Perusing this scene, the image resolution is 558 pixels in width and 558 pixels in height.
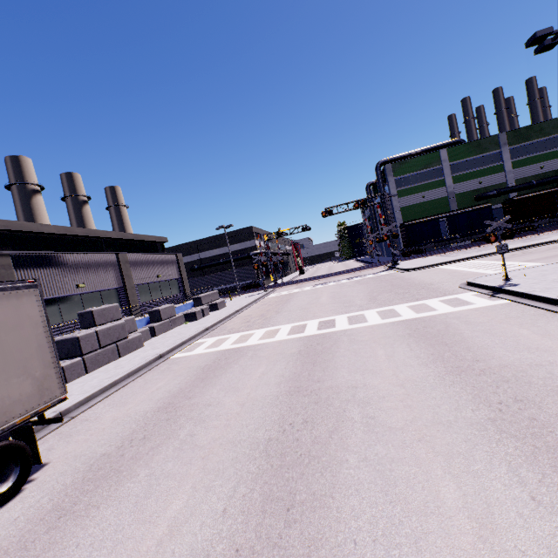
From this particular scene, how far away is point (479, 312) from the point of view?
9.95m

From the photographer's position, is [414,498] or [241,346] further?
[241,346]

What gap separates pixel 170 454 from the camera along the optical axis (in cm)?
547

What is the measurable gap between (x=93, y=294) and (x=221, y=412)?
1600cm

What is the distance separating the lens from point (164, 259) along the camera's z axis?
26531 mm

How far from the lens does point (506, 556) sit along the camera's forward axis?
2637 mm

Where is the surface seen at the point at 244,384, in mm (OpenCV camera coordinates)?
(-1010, 3080, 8180)

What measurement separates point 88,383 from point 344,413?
1052cm

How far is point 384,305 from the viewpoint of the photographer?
14477 millimetres

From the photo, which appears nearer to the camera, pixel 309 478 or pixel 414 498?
pixel 414 498

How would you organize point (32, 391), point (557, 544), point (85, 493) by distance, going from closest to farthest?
point (557, 544), point (85, 493), point (32, 391)

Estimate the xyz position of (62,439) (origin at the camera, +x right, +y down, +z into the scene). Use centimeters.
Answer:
(-556, 413, 716)

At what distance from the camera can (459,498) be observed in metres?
3.31

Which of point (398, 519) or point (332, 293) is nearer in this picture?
point (398, 519)

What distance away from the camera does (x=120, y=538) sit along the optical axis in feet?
12.4

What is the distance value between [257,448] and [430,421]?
10.0ft

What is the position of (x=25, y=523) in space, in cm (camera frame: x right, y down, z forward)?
(-406, 392, 447)

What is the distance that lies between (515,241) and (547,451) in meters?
37.8

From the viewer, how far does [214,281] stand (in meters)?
46.4

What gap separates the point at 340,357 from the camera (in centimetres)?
857

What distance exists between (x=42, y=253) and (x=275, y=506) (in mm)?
18001

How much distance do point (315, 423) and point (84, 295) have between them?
17.9m

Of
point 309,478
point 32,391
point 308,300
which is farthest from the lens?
point 308,300
